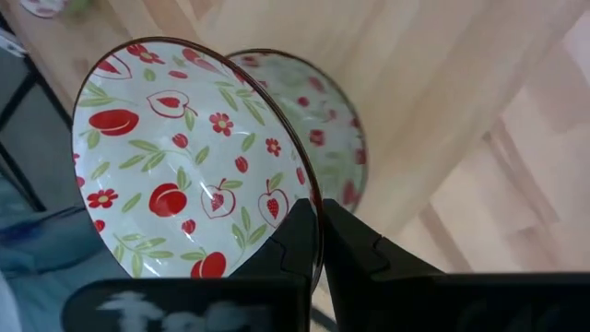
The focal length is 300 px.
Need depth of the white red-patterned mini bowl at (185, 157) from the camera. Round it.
0.14 meters.
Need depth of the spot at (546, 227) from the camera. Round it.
0.31 meters.
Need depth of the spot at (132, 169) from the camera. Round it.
0.14 meters.
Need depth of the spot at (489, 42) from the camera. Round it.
0.17 meters.
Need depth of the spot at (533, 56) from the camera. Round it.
0.16 meters.
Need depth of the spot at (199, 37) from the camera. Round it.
0.38 meters.
